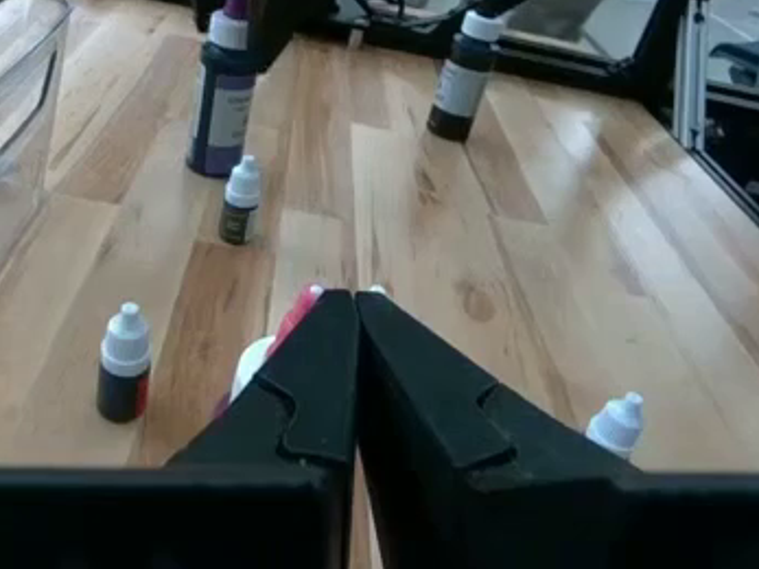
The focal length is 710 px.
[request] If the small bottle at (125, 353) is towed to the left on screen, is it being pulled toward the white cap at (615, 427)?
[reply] no
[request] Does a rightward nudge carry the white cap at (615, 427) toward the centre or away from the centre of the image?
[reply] away from the centre
